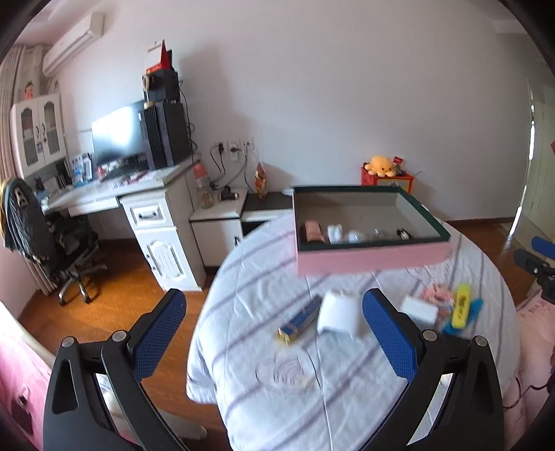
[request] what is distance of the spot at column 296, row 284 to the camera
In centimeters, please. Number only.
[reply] 31.1
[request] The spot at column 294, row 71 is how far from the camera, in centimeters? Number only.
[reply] 107.0
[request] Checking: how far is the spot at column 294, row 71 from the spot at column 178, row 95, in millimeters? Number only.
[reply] 735
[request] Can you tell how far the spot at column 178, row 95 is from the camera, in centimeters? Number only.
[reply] 102.7
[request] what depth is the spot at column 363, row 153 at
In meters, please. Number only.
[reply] 1.328
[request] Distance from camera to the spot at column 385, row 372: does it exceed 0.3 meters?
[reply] No
